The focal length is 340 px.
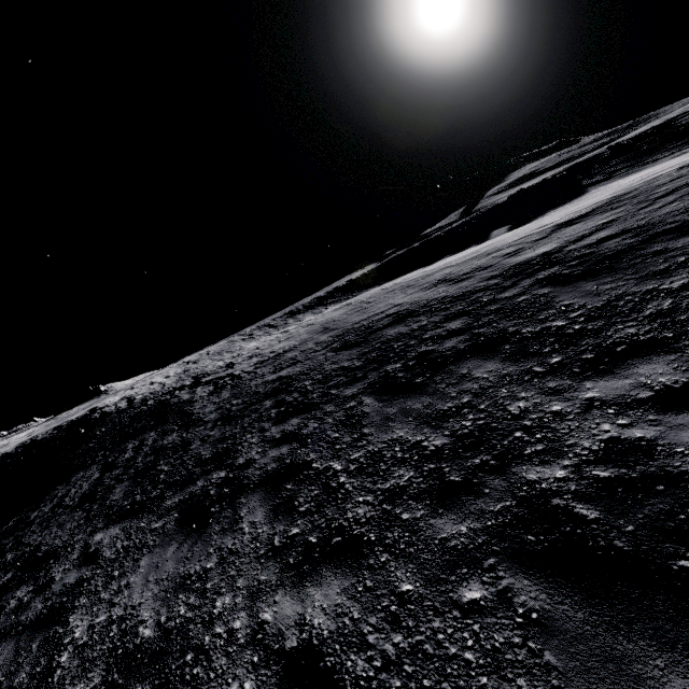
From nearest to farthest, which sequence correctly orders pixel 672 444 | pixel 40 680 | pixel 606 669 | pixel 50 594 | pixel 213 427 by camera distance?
pixel 606 669, pixel 672 444, pixel 40 680, pixel 50 594, pixel 213 427

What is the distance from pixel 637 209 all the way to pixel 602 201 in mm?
3734

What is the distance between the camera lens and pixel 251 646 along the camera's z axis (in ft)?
10.6

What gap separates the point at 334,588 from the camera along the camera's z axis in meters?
3.34

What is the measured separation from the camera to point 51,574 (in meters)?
6.55

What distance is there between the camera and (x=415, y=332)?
8469 mm

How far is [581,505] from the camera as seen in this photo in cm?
282

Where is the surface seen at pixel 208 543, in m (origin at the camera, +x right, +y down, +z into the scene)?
(-1.98, 2.89, 5.01)

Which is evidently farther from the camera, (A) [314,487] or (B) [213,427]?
(B) [213,427]

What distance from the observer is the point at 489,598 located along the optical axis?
2598 millimetres

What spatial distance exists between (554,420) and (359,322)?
30.2 feet

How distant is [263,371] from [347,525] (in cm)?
943

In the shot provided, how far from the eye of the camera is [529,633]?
2.29 meters

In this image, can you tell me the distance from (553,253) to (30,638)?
12.3 meters

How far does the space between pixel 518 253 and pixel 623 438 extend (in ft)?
27.8

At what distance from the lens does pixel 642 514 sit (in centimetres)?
255

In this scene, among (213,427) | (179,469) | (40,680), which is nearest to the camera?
(40,680)

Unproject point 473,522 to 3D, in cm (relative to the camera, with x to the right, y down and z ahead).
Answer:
(119, 165, 320)

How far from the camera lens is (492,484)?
344cm

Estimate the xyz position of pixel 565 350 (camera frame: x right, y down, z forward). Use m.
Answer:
(3.08, 0.08, 4.79)

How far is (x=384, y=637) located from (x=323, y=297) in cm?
2630

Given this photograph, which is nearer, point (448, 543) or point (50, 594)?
point (448, 543)
